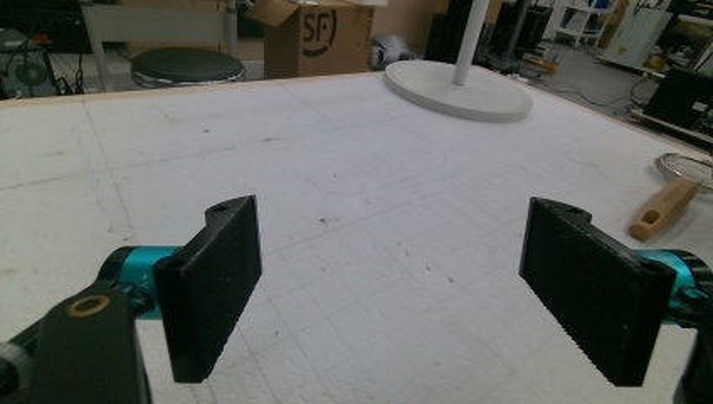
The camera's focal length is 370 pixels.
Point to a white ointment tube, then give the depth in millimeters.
This image doesn't seem to have a white ointment tube in it.

